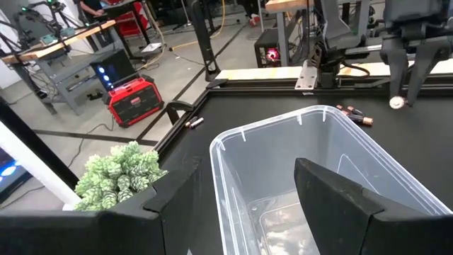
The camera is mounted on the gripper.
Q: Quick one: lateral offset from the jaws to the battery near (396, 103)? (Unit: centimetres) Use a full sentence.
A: The left/right displacement of the battery near (396, 103) relative to the tool tip is 22.6 centimetres right.
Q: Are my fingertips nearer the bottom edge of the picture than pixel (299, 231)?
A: No.
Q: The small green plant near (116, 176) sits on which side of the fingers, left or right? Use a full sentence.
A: With respect to the fingers, the small green plant near (116, 176) is located on the left.
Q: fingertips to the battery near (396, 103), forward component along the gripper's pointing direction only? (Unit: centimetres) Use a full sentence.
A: For the fingertips to be even with the battery near (396, 103), the arm must advance 21.8 centimetres.
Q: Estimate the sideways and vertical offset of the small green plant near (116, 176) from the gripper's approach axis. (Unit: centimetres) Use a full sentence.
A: To center the small green plant near (116, 176) on the tool axis, the gripper moves 18.9 centimetres left and 13.9 centimetres down.
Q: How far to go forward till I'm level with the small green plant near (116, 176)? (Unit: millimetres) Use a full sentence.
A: Along the gripper's pointing direction, the small green plant near (116, 176) lies ahead of the fingertips by 218 millimetres.
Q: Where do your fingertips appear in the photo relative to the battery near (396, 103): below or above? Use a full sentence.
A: In the photo, the fingertips are below the battery near (396, 103).
